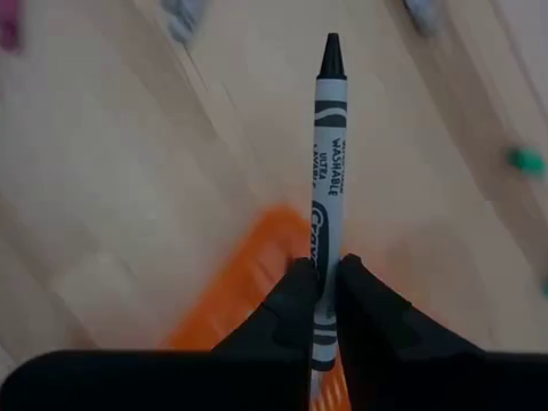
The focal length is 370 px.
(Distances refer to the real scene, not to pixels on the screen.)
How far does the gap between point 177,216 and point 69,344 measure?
0.354ft

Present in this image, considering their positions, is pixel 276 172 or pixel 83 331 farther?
pixel 83 331

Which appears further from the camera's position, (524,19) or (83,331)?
(83,331)

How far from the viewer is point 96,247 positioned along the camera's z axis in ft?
0.72

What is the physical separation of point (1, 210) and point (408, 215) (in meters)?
0.23

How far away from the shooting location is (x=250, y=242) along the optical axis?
0.22 meters

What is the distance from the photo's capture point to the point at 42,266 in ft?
0.73

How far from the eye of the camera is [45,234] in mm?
220

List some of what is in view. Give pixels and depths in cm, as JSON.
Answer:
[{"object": "thin grey crayon", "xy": [325, 171], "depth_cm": 9.3}]

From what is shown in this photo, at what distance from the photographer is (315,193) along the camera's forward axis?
0.10m

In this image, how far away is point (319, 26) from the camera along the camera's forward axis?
0.636 feet

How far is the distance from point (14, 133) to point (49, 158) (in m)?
0.02

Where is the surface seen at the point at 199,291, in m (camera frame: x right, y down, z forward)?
(-0.044, 0.051, 0.223)

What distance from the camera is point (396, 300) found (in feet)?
0.25

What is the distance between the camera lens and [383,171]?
20.7cm

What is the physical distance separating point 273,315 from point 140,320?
185 mm

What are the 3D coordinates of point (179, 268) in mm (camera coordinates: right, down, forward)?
(-55, 37, 221)
